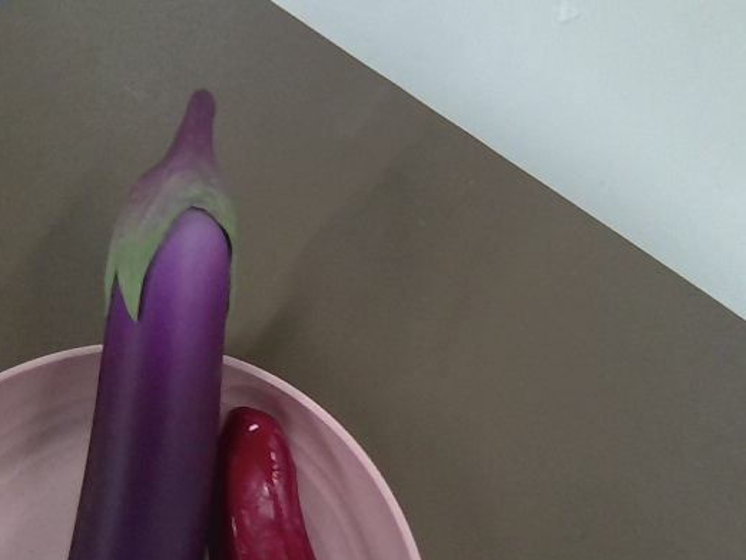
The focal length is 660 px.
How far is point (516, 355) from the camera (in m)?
0.259
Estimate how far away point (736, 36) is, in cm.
41.5
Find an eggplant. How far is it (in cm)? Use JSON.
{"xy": [136, 557], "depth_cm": 18.3}
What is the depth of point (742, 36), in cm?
41.5
